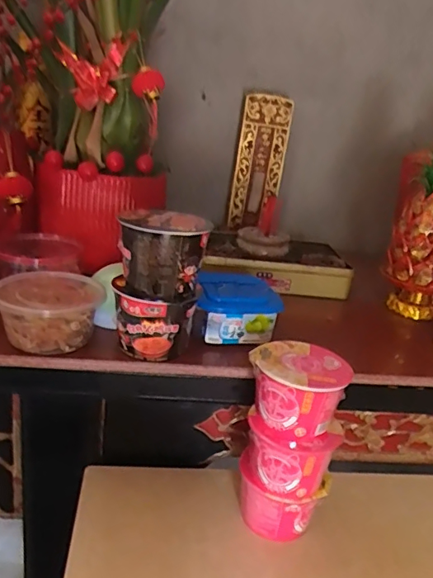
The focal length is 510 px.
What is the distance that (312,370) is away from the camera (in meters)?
0.507

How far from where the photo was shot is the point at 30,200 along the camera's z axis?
66.7 centimetres

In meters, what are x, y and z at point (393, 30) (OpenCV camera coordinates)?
(0.363, -0.529, 1.056)

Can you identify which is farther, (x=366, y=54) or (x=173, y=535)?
(x=366, y=54)

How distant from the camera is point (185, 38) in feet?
2.887

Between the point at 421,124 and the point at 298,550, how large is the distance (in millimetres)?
870

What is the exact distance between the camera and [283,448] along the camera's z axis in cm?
49.3

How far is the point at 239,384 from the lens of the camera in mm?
579

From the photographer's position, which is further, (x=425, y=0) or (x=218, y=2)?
(x=425, y=0)

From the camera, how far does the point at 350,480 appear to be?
64.9 cm

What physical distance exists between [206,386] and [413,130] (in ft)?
2.540

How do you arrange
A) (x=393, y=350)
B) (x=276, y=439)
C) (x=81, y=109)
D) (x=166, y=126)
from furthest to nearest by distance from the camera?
(x=166, y=126), (x=393, y=350), (x=81, y=109), (x=276, y=439)

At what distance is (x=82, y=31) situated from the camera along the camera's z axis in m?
0.728

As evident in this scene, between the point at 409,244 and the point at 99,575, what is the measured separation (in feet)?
1.942

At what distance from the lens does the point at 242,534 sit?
55.4 centimetres

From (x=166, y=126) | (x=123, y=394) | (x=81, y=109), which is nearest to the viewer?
(x=123, y=394)

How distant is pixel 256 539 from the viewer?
543 mm

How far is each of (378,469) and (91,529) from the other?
1.244ft

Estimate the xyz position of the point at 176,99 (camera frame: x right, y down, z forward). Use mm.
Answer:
(-75, -349, 946)

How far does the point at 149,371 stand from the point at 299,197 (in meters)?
0.683

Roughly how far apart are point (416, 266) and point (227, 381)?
14.09 inches

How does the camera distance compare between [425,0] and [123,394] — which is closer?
[123,394]

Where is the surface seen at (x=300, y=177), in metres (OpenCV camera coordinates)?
(0.180, -0.237, 1.093)
